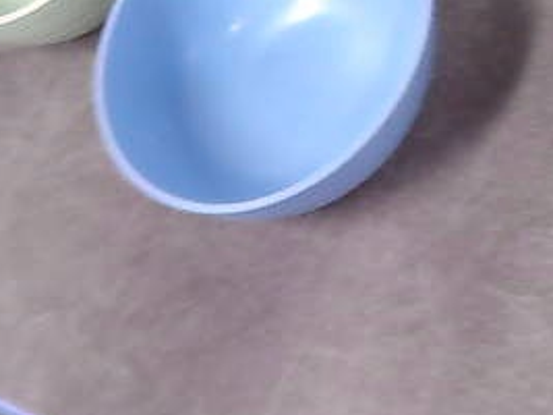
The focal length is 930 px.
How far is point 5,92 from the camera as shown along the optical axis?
18.80 inches

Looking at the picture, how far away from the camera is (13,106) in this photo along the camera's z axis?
471 millimetres

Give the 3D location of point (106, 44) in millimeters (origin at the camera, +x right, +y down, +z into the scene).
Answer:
(-68, -65, 381)

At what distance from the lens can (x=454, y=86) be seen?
36.8 centimetres

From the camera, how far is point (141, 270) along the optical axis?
0.402m

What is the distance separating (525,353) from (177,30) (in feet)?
0.645

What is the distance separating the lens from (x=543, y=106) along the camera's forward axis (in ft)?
1.140

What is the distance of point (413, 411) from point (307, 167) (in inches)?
4.30

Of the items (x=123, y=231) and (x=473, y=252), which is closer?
(x=473, y=252)

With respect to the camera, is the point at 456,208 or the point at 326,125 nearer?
the point at 456,208

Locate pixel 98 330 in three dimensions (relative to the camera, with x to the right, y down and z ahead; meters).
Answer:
(-0.077, 0.053, 0.400)

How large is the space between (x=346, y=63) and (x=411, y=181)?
0.199 ft

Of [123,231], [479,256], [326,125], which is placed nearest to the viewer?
[479,256]

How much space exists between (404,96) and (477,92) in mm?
50

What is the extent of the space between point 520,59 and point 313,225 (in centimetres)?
10.1

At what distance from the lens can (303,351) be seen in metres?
0.354

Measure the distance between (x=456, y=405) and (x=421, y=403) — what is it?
1.3 centimetres

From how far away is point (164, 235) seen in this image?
404 millimetres

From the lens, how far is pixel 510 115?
0.352 meters

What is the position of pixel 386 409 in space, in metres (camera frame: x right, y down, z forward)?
(0.040, 0.073, 0.331)

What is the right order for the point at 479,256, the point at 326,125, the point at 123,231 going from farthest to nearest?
the point at 123,231, the point at 326,125, the point at 479,256

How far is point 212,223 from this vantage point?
0.396 m
